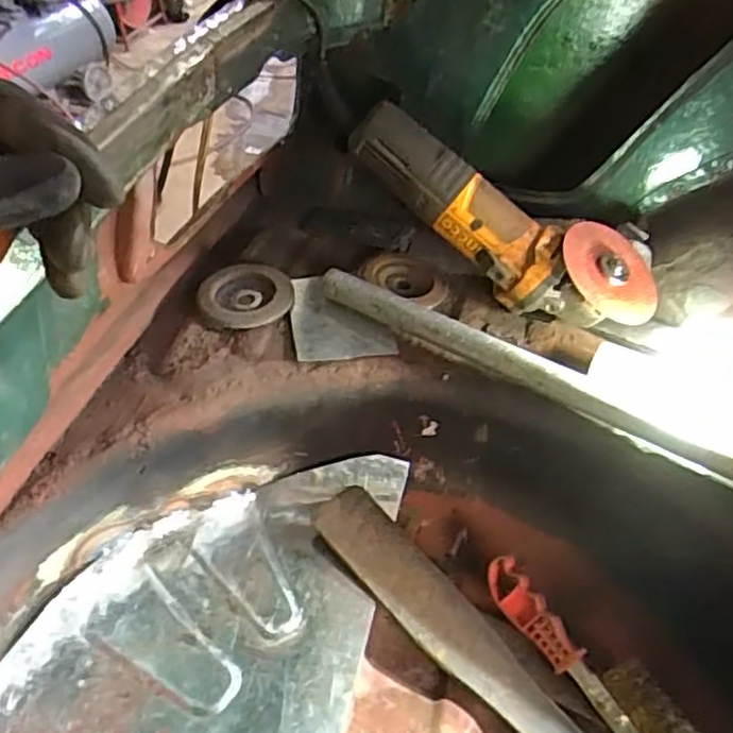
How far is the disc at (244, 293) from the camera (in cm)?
64.5
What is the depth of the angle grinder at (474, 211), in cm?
61.1
